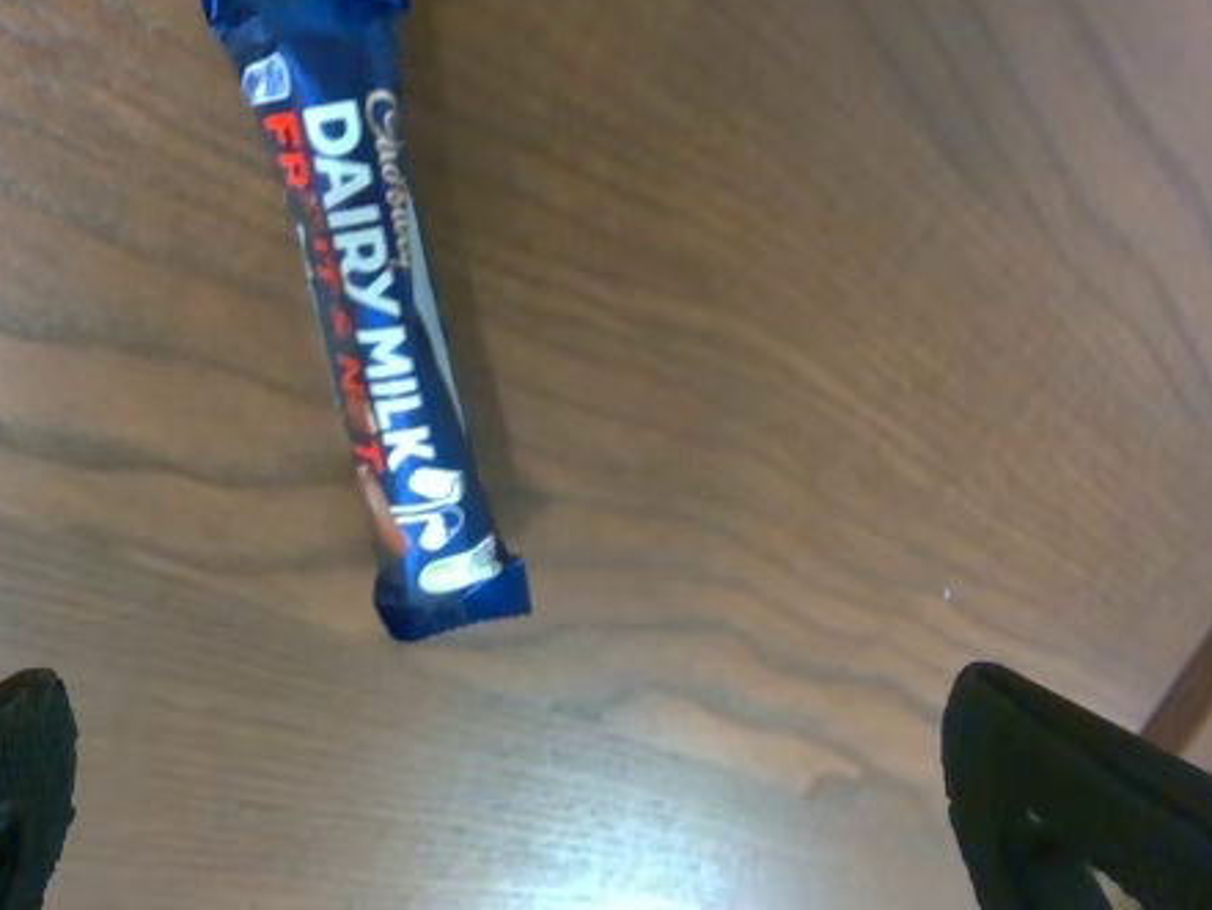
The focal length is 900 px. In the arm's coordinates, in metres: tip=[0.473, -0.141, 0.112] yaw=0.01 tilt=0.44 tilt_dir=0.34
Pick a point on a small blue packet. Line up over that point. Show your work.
Small blue packet: pixel (303, 6)
Where the gripper would land: (277, 425)
Error right in the picture ≈ 0.005 m
Error up in the picture ≈ 0.085 m
Picture right, in the arm's axes = (cos(yaw), sin(yaw)) = (cos(0.01), sin(0.01)) = (1.000, 0.010)
Picture up, in the arm's axes = (-sin(yaw), cos(yaw)) = (-0.010, 1.000)
Move = error right · picture right + error up · picture up = 0.005 · (1.000, 0.010) + 0.085 · (-0.010, 1.000) = (0.004, 0.085) m
New position = tip + move = (0.473, -0.141) + (0.004, 0.085) = (0.477, -0.056) m
Length of the move = √(0.004² + 0.085²) = 0.085 m
Lined up already (within 0.02 m)? 0.085 ≥ 0.02, so no
